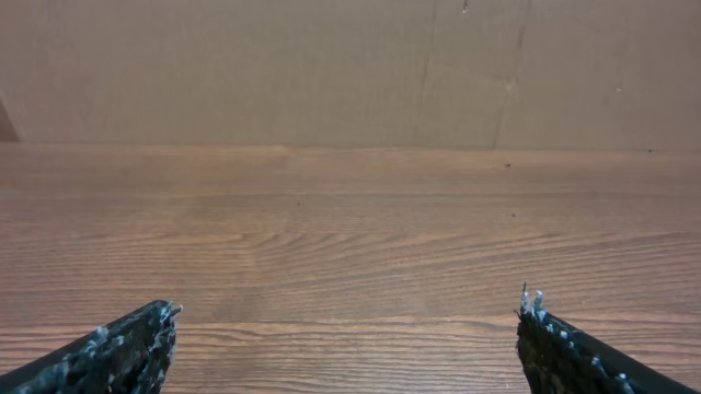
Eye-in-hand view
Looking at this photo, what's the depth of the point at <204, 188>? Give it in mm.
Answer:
483 millimetres from the camera.
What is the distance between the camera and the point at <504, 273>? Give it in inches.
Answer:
It's roughly 14 inches from the lens.
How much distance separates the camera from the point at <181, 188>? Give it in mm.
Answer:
Roughly 481 millimetres.
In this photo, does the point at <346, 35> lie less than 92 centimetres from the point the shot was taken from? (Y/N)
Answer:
Y
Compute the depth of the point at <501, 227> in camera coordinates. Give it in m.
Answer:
0.43 metres from the camera.
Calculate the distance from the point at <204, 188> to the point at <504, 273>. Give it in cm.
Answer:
That's roughly 39 centimetres.
